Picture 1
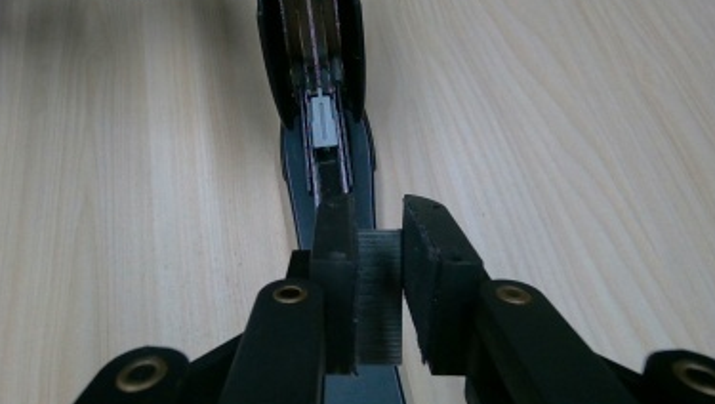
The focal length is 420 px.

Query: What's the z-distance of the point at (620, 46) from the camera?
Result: 27.6 centimeters.
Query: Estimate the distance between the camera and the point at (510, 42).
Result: It's roughly 27.7 centimeters from the lens.
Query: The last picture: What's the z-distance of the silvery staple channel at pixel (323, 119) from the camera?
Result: That's 20.8 centimeters.
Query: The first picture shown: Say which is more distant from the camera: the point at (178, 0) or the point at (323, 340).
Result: The point at (178, 0).
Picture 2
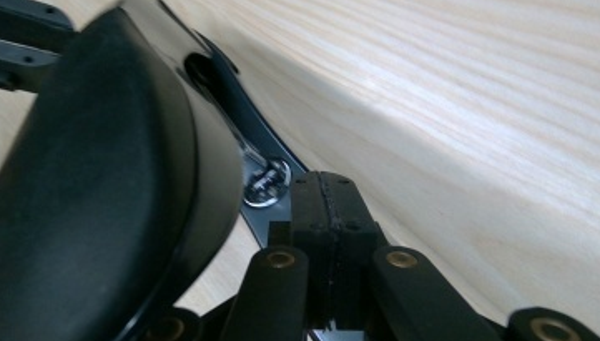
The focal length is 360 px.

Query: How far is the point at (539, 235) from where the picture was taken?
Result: Its depth is about 14.3 centimeters.
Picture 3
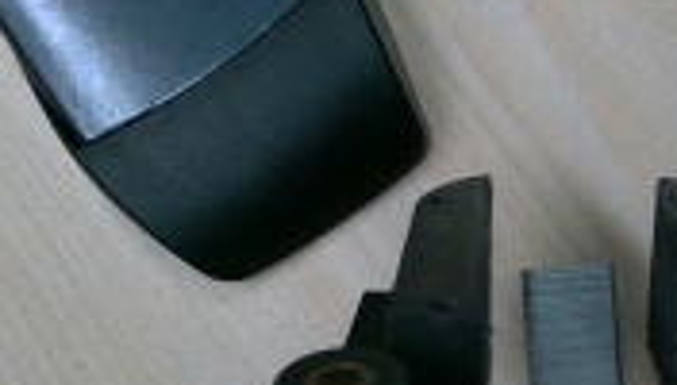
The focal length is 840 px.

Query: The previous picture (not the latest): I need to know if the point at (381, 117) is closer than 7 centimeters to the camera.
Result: no
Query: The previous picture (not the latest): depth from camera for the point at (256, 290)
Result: 6.3 centimeters or so.
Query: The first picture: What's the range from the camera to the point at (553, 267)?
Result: It's 22.6 centimeters away.
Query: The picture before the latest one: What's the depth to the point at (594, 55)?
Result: 15.9 centimeters from the camera.
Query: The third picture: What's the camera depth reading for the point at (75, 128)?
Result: Looks like 12.5 centimeters.
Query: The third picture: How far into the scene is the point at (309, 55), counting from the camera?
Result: It's 11.7 centimeters away.
